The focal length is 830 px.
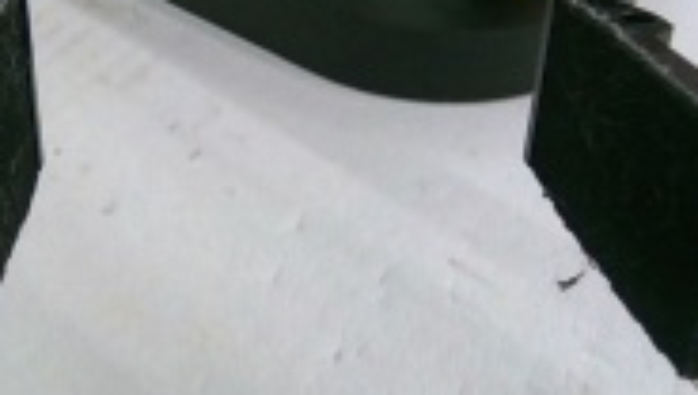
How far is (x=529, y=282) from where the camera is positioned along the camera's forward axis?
9.09 inches

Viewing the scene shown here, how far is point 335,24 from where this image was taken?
263 mm

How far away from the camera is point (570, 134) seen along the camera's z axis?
4.24 inches

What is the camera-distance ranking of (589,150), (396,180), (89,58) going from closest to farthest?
(589,150) → (396,180) → (89,58)

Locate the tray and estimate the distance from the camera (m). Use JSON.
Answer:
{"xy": [328, 20], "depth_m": 0.263}

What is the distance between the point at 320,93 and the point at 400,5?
0.188 ft

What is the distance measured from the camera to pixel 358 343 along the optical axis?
0.21 meters

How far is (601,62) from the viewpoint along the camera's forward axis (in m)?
0.10

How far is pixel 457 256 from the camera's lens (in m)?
0.23

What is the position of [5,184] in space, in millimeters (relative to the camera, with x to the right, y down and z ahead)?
(-41, -1, 95)

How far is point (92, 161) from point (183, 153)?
0.094 ft

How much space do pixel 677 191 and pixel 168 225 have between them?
171mm

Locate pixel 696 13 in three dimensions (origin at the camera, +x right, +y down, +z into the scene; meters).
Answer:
(0.124, -0.067, 0.314)

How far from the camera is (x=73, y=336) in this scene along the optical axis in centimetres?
21.1

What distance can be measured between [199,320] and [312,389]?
34mm

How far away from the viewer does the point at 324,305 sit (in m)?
0.22

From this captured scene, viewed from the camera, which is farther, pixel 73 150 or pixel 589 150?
pixel 73 150

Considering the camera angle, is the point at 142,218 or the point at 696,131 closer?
the point at 696,131
